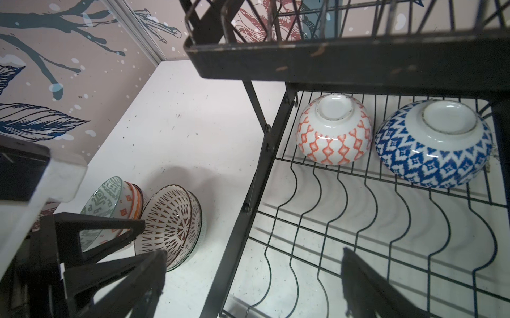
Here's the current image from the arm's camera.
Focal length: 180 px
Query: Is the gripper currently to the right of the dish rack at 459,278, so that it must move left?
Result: No
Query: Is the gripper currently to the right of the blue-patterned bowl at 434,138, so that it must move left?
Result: No
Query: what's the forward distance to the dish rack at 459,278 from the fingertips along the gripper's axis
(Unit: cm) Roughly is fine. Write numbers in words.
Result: Five centimetres
